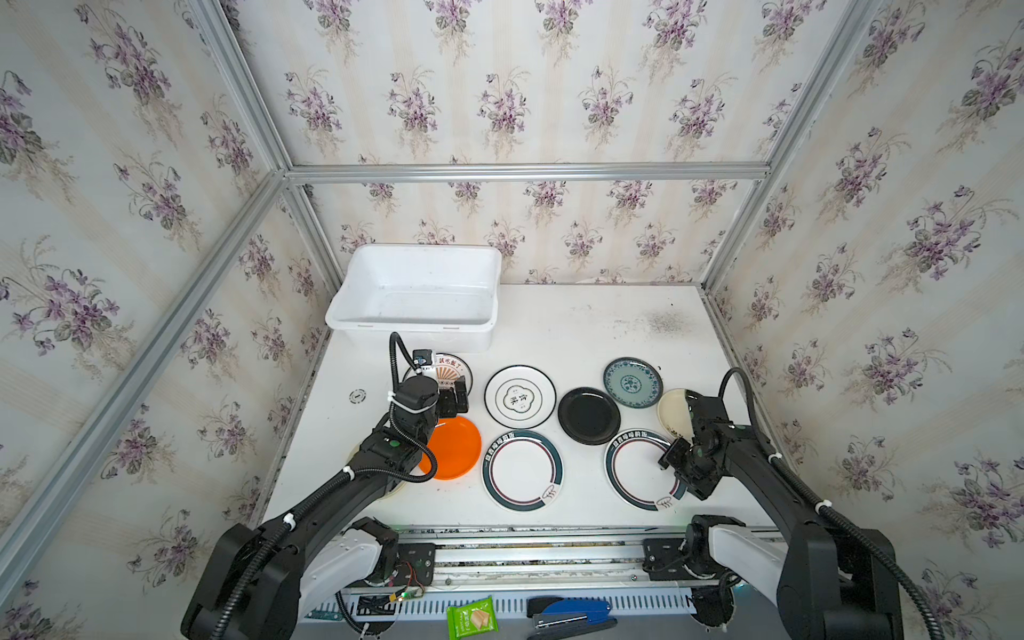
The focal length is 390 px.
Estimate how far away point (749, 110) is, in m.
0.905
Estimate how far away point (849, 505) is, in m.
0.783
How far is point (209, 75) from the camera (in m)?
0.750
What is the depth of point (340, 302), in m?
0.980
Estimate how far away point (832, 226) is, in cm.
83.9
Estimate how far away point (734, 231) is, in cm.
112.8
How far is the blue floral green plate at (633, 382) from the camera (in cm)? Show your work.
Endpoints: (606, 366), (660, 398)
Actual span ≈ 15.3 cm
Span in pixels = √((660 − 606)² + (398 − 366)²) = 63 px
Distance = focal length × actual span / span in pixels = 390 × 15.3 / 63 = 94.7 cm
